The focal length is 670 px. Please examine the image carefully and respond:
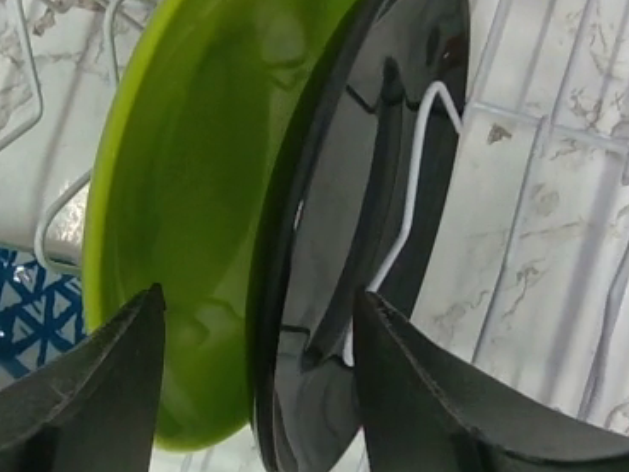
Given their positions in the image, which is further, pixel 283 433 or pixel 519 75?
pixel 519 75

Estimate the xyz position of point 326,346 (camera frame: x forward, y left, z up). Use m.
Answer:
(0.161, -0.003, -0.026)

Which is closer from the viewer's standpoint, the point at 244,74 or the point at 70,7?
the point at 244,74

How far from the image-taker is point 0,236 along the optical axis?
0.827 ft

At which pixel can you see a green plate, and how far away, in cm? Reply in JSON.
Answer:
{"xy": [203, 181], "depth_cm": 16.3}

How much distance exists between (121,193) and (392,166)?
0.073 meters

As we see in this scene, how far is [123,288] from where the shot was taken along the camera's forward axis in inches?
5.41

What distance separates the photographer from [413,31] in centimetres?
15.6

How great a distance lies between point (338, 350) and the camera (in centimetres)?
17.2

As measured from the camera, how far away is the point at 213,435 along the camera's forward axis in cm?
17.5

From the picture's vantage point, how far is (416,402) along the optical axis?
3.52 inches

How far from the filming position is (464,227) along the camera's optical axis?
0.268m

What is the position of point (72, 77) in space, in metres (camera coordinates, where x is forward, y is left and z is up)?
(0.254, 0.095, 0.062)

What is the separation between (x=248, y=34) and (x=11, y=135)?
0.136 meters

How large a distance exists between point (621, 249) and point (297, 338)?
18.4 centimetres

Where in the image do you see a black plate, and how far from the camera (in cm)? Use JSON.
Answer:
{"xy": [363, 145], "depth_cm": 14.9}

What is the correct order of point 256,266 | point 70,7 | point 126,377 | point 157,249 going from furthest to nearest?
1. point 70,7
2. point 157,249
3. point 256,266
4. point 126,377

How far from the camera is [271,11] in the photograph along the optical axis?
16.7 cm

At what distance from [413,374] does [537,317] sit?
0.189m
